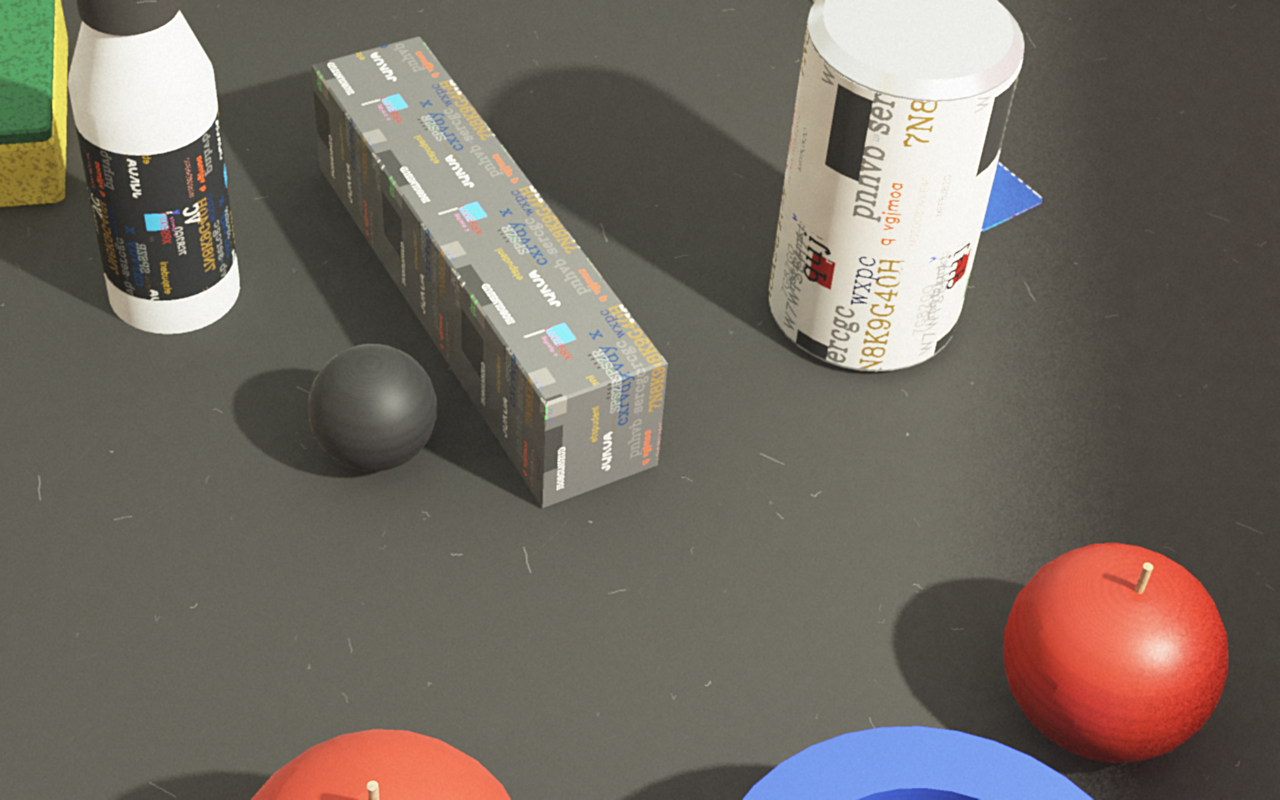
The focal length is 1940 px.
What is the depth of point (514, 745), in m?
0.545
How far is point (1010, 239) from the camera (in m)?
0.707
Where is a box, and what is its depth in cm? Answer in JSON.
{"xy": [490, 272], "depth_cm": 60.9}
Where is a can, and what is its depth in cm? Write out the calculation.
Pixel: (890, 174)
Edges: (787, 164), (988, 194)
Apparent size = sqrt((988 - 787)^2 + (194 - 164)^2) = 203 px
Actual size: about 6.4 cm
Distance = focal length * actual size / apparent size = 1940 * 6.4 / 203 = 61.2 cm
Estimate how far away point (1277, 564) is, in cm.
60.7
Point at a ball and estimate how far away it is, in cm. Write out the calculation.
Pixel: (372, 407)
Edges: (308, 408), (435, 408)
Apparent size = 435 - 308 = 127 px
Actual size: about 3.9 cm
Distance = focal length * actual size / apparent size = 1940 * 3.9 / 127 = 59.6 cm
